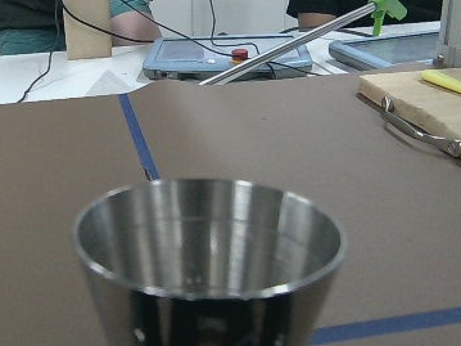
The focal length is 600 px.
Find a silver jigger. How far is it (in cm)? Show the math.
Pixel: (203, 344)
Opposite edges: (91, 293), (325, 293)
Size in the image = 325 - 91 = 234 px
True size ≈ 7.9 cm
Distance from the camera = focal length · true size / size in the image = 600 · 7.9 / 234 = 20.3 cm
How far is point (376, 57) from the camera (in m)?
1.037
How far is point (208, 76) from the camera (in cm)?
105.1
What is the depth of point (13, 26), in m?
1.585
